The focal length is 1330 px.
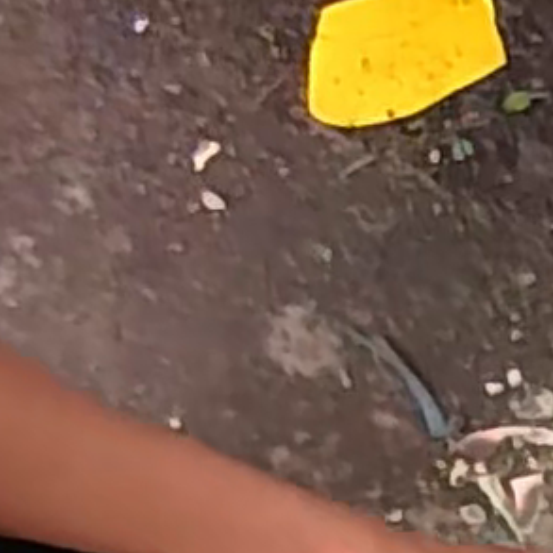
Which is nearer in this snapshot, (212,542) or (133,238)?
(212,542)

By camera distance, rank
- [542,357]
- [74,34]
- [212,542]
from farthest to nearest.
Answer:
[74,34], [542,357], [212,542]

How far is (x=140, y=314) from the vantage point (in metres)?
1.377

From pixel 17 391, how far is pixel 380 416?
2.976 feet

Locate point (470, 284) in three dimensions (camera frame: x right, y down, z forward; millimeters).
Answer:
(199, 7, 1354)

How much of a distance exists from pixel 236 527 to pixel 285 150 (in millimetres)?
969

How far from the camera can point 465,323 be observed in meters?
1.350

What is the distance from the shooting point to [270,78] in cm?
145.4

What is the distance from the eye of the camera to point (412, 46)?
4.666ft

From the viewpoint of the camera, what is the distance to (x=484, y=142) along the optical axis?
1.410 metres

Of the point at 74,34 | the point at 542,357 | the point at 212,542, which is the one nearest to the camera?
the point at 212,542

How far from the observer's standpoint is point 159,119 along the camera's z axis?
4.757ft

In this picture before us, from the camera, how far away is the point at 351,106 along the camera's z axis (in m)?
1.428

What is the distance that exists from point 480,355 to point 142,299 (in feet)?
1.153

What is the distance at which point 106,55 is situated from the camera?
1.474m

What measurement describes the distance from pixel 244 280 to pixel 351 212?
5.24 inches

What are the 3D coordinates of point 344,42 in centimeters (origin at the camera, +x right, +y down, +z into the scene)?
(7.3, -24.6, 144.1)

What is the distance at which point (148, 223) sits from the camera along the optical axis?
141.9cm

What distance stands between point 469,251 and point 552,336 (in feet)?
0.400

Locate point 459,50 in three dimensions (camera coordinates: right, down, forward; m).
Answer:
(0.194, -0.238, 1.423)

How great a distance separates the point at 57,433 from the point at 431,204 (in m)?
0.956

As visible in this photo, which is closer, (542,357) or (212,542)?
(212,542)
